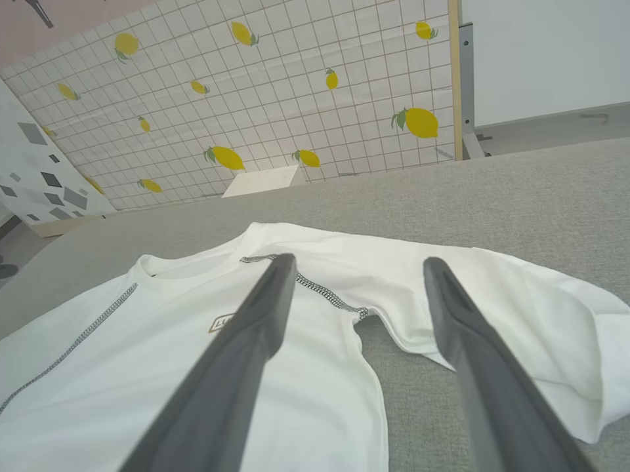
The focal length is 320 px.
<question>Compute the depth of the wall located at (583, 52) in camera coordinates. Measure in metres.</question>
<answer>0.78m</answer>
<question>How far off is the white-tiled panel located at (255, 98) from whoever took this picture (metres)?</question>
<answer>0.89m</answer>
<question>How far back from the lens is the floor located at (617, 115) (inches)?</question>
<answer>34in</answer>
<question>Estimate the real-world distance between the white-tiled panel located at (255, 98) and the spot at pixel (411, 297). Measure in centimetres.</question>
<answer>81cm</answer>
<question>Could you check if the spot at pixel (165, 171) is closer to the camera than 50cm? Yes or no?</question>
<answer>no</answer>
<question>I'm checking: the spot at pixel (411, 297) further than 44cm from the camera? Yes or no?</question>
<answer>no</answer>
